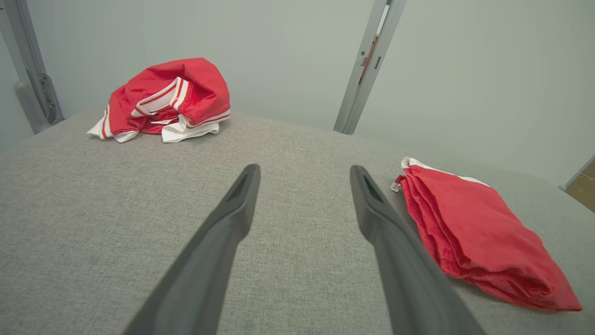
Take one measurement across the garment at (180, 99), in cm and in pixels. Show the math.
Physical size ~ 18.0 cm
Edge pixels: (102, 117), (228, 89)
Size in pixels = sqrt((228 - 102)**2 + (117 - 89)**2) = 129 px
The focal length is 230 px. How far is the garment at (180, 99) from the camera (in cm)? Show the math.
Distance from the camera = focal length * physical size / size in pixels = 230 * 18.0 / 129 = 32.1 cm
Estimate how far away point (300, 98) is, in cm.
73.1
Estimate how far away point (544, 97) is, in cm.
70.2
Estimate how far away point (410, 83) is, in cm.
69.4
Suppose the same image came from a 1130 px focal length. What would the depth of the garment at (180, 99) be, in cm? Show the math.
Distance from the camera = focal length * physical size / size in pixels = 1130 * 18.0 / 129 = 157.7 cm
